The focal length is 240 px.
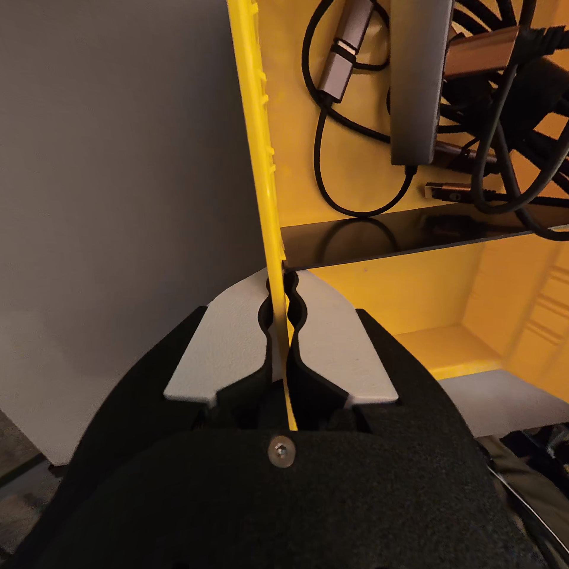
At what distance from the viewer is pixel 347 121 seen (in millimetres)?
153

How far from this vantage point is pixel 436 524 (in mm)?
41

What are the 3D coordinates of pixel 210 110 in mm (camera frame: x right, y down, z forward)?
(-46, -108, 147)

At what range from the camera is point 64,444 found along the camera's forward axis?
266 millimetres

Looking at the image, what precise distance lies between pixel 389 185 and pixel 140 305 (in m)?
0.221

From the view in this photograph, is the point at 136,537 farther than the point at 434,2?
No

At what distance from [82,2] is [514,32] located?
0.652ft

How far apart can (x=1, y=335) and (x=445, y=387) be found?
463 millimetres

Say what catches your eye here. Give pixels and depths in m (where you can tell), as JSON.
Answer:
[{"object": "black divider plate", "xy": [400, 240], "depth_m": 0.138}, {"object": "grey hub", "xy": [415, 92], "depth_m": 0.111}, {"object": "grey cable plug", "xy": [338, 70]}, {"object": "yellow bin", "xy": [261, 154], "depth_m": 0.083}]

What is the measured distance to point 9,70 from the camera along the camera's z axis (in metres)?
0.128

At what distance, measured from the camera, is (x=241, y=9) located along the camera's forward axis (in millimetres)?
67

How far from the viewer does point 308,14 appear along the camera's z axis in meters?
0.132

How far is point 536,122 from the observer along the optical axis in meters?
0.116

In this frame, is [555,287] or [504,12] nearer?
[504,12]

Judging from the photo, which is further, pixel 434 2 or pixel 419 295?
pixel 419 295

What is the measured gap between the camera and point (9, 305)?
0.186 metres

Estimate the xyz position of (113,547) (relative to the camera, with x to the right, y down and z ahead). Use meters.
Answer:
(-0.027, 0.042, 0.038)

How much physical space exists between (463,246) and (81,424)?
41.9cm
